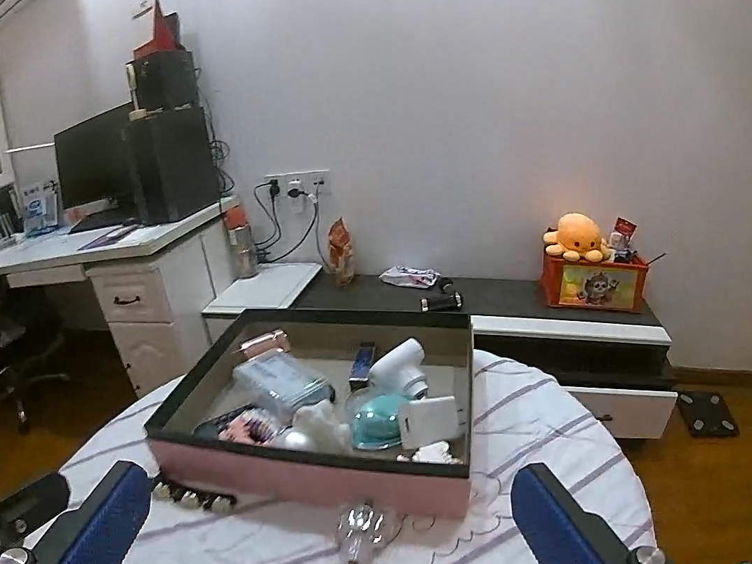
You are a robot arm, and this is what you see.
### In a per-half count of items, which half's total, right or left, does the orange plush add to?
Right.

### From the point of view of a person staring straight into this camera, is the orange plush toward their left or right?
Left.

